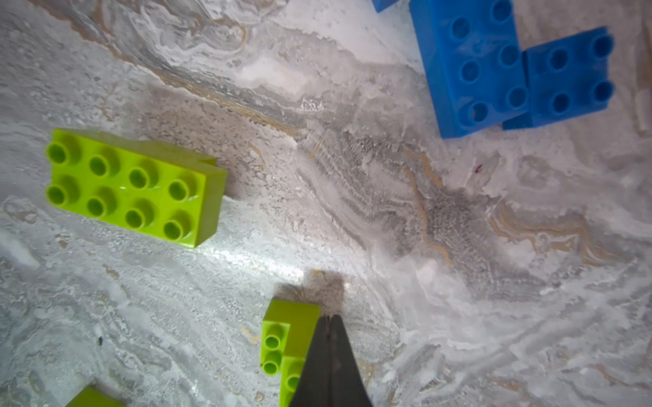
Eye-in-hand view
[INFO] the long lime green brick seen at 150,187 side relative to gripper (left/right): left
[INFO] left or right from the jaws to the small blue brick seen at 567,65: right
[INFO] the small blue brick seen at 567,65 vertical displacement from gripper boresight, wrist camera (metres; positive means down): -0.09
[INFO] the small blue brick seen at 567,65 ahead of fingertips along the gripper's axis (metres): 0.04
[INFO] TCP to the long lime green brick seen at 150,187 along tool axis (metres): 0.02
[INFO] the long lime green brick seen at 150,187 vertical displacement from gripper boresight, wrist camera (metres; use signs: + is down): -0.05
